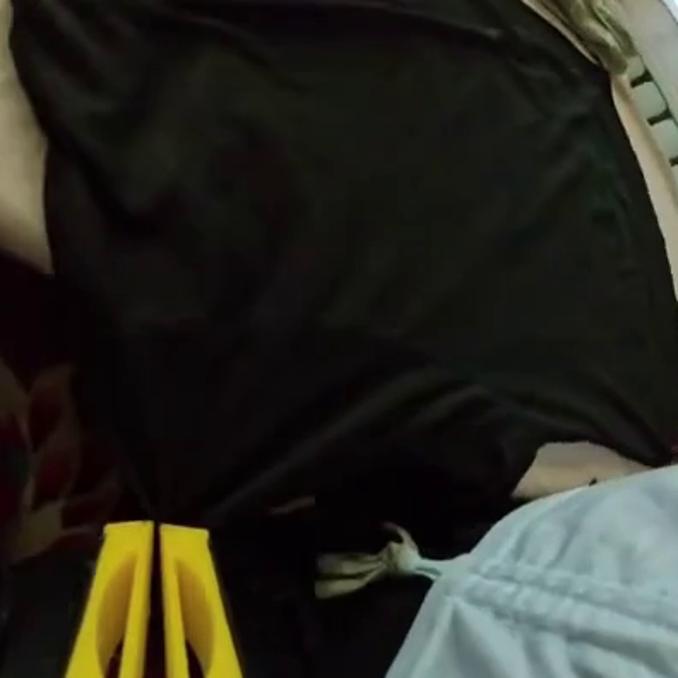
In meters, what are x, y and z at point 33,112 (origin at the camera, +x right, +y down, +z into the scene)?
(-0.107, -0.102, 0.167)

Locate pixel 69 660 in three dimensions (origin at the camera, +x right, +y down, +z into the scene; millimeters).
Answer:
(-42, 51, 57)

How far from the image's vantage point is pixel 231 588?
0.088m

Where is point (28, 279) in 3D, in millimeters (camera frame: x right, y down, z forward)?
(-131, -36, 189)

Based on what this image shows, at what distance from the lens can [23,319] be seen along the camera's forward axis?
18.9cm

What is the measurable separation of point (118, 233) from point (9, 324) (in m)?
0.072

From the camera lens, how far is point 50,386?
0.638 ft

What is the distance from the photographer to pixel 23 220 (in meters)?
0.152

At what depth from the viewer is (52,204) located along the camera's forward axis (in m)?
0.159

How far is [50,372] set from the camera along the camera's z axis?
7.68 inches

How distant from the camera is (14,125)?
0.161 m

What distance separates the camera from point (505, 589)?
0.194 meters

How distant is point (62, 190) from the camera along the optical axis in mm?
161
